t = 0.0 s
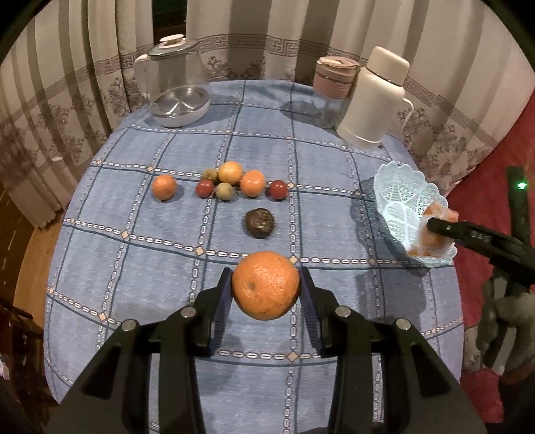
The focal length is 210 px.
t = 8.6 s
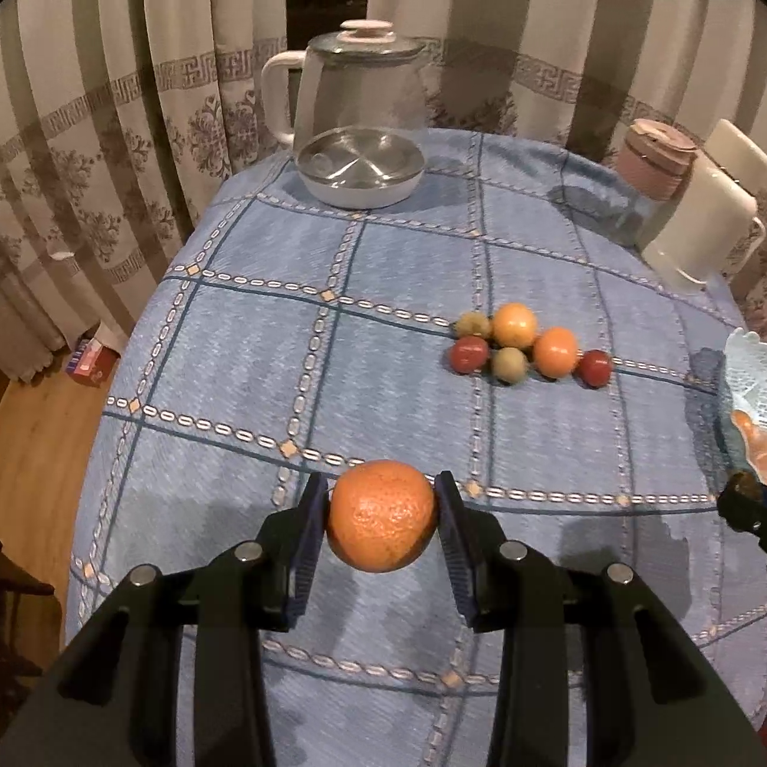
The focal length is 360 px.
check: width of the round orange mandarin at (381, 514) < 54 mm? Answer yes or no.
yes
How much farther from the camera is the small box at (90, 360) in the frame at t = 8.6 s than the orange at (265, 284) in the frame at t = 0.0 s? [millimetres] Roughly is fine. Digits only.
882
